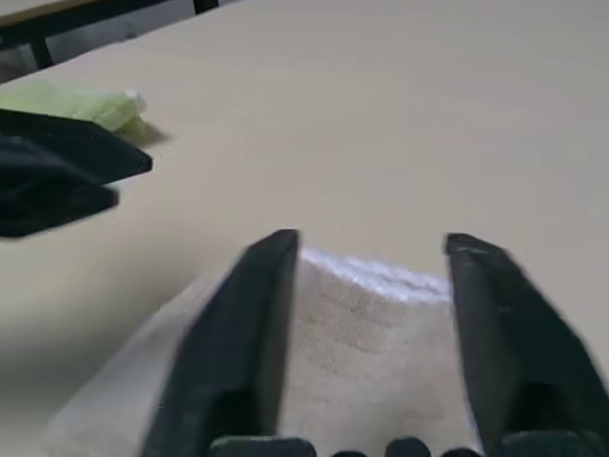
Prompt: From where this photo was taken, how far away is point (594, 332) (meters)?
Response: 0.245

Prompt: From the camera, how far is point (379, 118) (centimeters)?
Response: 46.6

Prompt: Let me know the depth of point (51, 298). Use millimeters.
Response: 315

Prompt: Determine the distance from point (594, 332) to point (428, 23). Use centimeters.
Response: 54.9

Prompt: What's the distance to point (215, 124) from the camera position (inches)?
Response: 19.6

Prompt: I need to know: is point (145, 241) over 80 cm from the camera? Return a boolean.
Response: false

